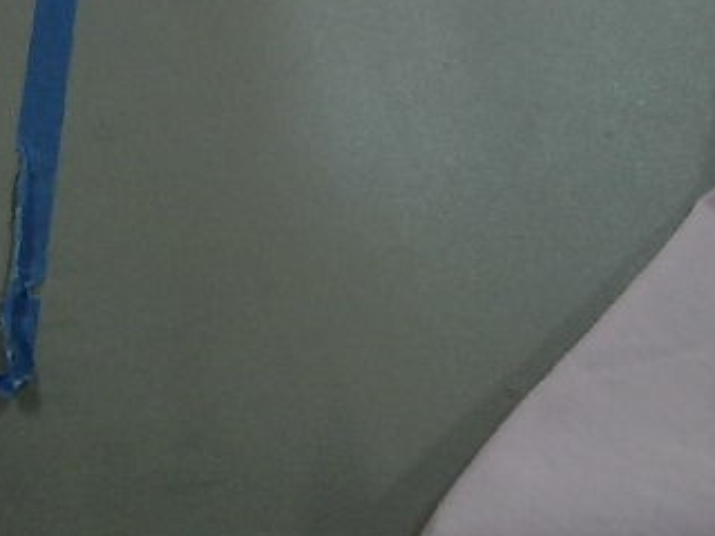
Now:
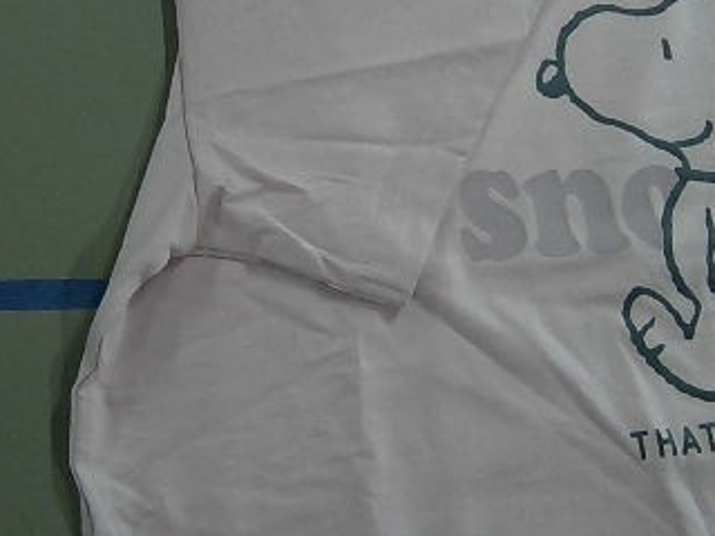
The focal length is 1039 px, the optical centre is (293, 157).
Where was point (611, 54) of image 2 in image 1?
out of view
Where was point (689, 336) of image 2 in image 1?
out of view
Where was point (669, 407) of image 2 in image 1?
out of view
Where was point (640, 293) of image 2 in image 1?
out of view
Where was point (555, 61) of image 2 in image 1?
out of view
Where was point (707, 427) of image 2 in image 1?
out of view
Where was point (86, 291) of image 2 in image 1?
out of view
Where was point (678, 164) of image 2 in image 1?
out of view
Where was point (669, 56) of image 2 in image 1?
out of view
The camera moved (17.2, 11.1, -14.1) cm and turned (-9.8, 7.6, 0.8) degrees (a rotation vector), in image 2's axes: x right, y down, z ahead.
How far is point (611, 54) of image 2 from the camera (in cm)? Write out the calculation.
In image 1: out of view, so can't triangulate
Estimated depth ≈ 42.3 cm
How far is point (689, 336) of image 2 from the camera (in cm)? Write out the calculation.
In image 1: out of view, so can't triangulate
Estimated depth ≈ 39.3 cm
